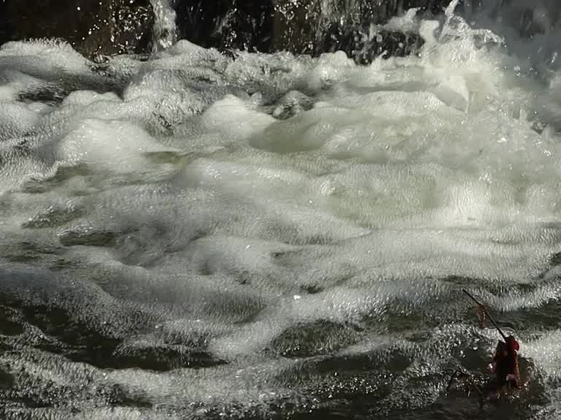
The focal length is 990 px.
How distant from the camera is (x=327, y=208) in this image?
442 centimetres

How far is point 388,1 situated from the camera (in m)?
6.77

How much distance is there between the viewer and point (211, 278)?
374cm

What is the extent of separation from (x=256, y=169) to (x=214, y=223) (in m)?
0.62

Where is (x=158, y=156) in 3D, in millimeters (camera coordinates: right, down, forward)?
(-621, -272, 4986)

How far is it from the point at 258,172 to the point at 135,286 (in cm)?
122

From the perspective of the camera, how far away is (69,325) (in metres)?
3.43

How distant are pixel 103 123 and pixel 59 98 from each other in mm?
703

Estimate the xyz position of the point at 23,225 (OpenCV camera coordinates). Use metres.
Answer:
(-1.12, 0.07, 4.24)

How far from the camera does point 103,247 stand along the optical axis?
4056 mm

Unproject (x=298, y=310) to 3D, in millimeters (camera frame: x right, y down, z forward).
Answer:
(65, 357, 3531)

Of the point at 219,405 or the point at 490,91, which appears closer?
the point at 219,405

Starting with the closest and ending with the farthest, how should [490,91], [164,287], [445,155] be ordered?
[164,287], [445,155], [490,91]

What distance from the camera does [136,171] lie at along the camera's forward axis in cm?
480

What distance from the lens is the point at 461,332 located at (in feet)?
11.2

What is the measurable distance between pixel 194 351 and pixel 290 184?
1513 millimetres

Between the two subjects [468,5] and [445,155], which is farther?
[468,5]

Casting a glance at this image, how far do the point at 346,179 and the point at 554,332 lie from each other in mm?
1476

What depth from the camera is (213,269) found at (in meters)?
3.84

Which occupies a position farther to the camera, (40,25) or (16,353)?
(40,25)

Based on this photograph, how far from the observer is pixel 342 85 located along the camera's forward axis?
6070mm

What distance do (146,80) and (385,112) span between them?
1480 mm

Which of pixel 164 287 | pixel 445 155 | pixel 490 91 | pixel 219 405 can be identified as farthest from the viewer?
pixel 490 91
